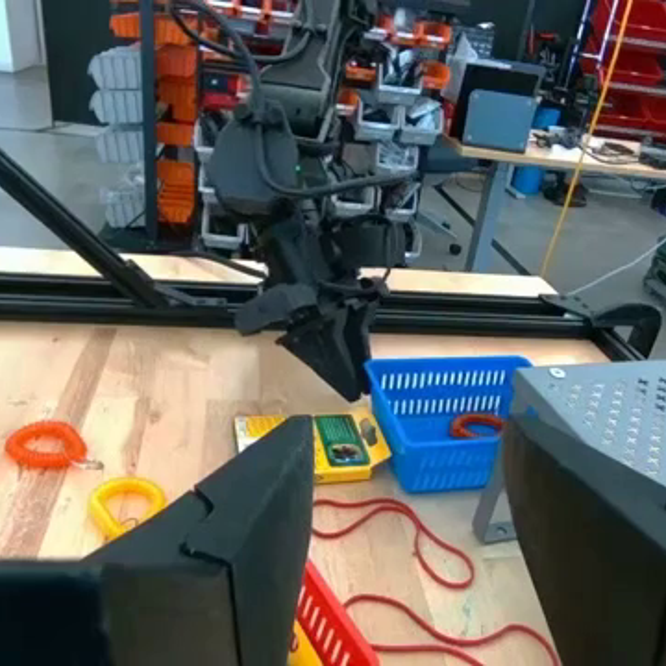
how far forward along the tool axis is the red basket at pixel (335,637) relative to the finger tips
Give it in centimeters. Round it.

Ignoring sideways offset, the red basket at pixel (335,637) is ahead of the fingertips along the tool axis by 12 centimeters.

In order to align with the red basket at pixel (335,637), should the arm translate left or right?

With respect to the fingers, the red basket at pixel (335,637) is located on the left.

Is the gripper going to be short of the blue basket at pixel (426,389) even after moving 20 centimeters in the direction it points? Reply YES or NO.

YES

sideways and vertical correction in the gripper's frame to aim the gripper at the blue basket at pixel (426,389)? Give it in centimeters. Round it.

Aligning the claw with the blue basket at pixel (426,389) in the end effector's frame takes 6 centimeters right and 17 centimeters down.

